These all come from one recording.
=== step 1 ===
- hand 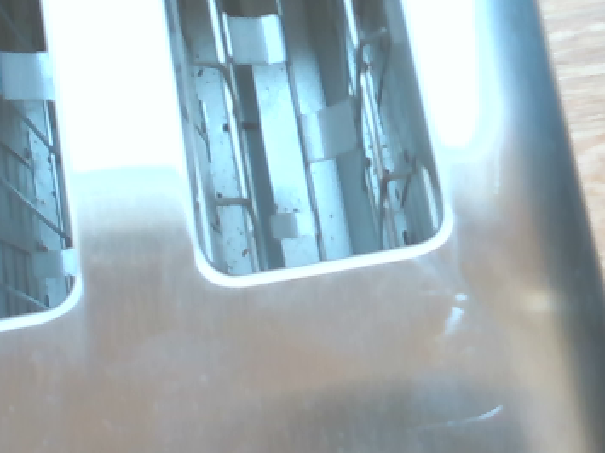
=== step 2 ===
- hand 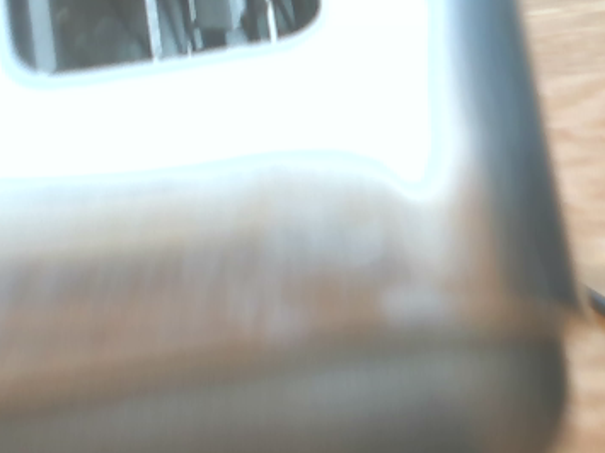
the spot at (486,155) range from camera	120 millimeters
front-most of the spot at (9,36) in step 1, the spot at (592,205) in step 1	The spot at (9,36) in step 1
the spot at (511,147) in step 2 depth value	121 millimeters
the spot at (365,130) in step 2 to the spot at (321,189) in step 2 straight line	9 millimeters
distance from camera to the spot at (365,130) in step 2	117 millimeters
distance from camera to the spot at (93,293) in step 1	151 millimeters
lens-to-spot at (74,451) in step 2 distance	117 millimeters
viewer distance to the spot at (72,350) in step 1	149 millimeters
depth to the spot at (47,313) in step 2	115 millimeters
